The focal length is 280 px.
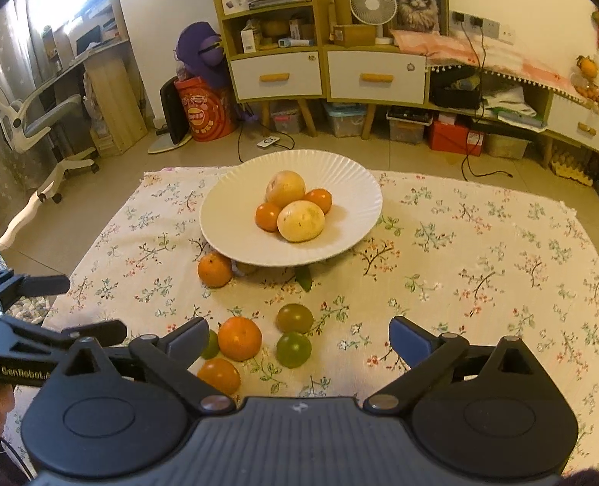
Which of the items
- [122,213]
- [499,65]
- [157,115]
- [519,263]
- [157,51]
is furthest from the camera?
[157,115]

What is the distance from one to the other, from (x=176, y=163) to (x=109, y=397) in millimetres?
1332

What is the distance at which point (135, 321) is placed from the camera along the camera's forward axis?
0.269m

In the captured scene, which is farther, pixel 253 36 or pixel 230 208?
pixel 253 36

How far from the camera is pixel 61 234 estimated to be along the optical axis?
1.014m

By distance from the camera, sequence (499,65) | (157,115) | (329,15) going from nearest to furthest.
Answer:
(499,65) < (329,15) < (157,115)

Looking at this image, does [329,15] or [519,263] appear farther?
[329,15]

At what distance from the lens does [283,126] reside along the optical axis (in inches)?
46.71

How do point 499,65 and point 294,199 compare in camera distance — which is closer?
point 294,199

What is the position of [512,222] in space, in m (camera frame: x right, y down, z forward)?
(0.282, -0.030, 0.299)

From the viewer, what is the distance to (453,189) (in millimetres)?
356

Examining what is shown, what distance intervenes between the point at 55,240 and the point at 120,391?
1.474 meters

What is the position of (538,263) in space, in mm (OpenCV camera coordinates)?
(288, 21, 251)

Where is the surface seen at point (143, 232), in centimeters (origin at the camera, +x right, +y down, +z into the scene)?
(-22.3, -1.6, 36.4)

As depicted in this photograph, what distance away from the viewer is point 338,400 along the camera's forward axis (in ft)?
0.177

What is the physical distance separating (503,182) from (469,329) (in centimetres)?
92.5

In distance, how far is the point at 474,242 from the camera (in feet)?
0.938

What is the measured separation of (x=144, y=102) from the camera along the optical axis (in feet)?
4.976

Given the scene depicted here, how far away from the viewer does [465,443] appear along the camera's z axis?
0.117ft

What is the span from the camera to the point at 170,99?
3.675ft

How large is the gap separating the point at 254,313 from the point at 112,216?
1.080m

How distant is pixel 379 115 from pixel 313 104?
281 mm

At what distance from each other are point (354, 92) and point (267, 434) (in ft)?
3.640
